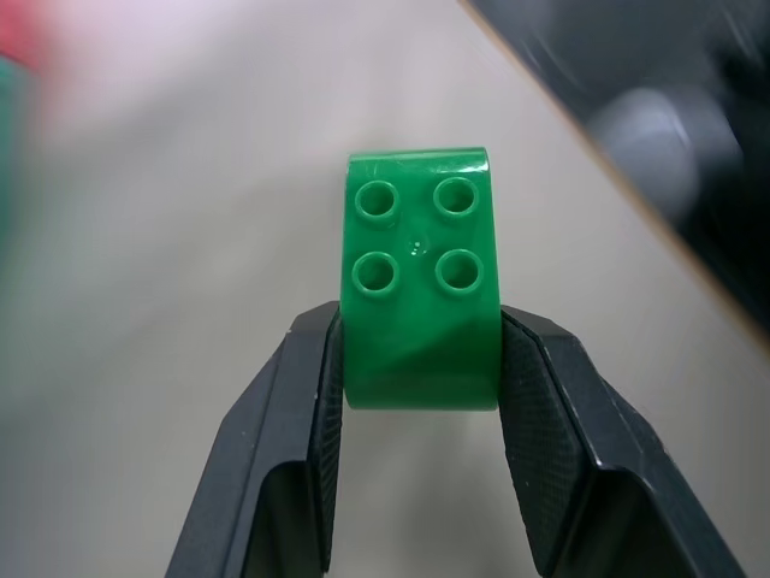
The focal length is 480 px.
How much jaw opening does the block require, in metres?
0.029 metres
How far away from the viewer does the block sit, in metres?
0.088 metres
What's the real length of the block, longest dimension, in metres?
0.051 metres
